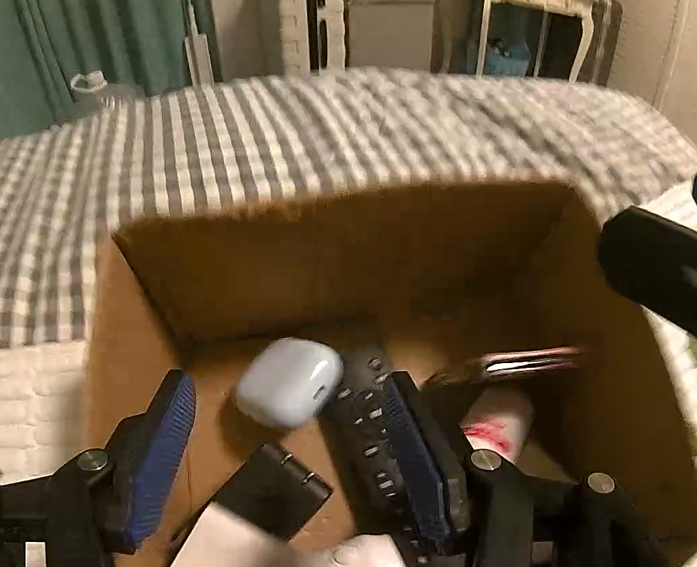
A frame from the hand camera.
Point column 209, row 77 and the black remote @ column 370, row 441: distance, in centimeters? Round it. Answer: 209
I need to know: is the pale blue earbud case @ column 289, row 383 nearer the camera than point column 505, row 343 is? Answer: Yes
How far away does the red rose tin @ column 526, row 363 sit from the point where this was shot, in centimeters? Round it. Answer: 18
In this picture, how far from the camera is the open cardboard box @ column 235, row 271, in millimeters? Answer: 180
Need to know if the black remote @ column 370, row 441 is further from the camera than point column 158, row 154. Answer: No
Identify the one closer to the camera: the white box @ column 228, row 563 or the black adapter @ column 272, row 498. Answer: white box
